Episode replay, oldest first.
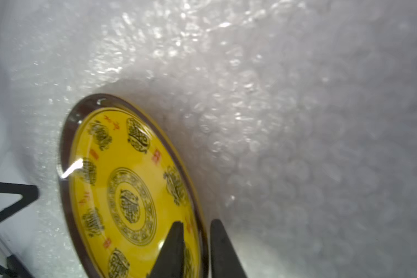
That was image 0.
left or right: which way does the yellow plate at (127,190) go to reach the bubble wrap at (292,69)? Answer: Right
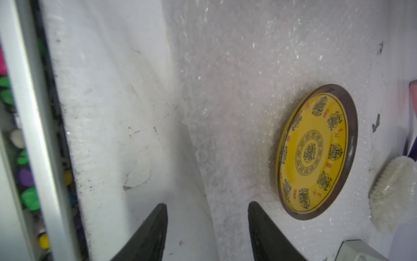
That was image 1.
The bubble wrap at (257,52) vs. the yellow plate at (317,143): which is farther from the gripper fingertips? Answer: The yellow plate
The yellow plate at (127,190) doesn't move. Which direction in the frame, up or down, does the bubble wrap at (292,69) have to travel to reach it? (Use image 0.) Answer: Down
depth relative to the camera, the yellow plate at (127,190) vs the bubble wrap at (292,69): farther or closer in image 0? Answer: Farther
